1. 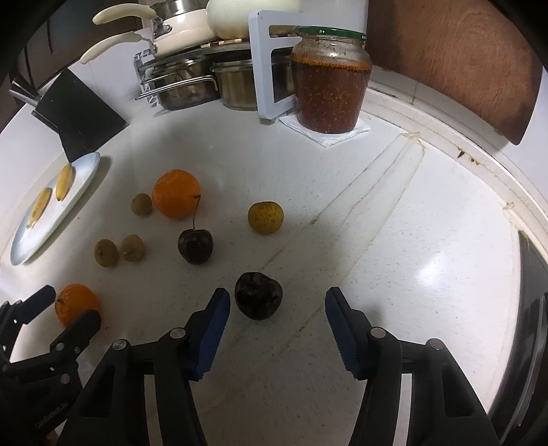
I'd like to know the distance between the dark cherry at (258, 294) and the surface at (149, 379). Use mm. They're about 107 mm apart.
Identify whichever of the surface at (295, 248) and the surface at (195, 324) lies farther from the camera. the surface at (295, 248)
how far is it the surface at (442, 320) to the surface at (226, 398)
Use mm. The distance is about 166 mm.
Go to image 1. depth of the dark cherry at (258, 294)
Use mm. About 121 mm.
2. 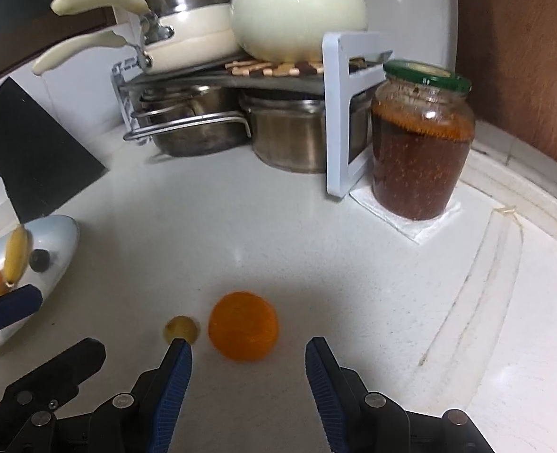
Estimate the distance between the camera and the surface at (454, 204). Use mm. The surface at (454, 204) sits about 294 mm away.
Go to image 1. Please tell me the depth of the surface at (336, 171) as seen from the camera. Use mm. About 212 mm.
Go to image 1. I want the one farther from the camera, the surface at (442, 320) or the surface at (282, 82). The surface at (282, 82) is the farther one.
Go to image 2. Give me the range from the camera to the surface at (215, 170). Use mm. Roughly 383 mm from the viewpoint.
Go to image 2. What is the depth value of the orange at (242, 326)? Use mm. Depth: 165 mm.
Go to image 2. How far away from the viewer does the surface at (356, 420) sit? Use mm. About 65 mm.
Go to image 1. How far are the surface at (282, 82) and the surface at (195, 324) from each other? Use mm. About 292 mm, straight-line.
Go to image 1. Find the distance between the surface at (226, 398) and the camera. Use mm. The camera is 102 mm from the surface at (226, 398).
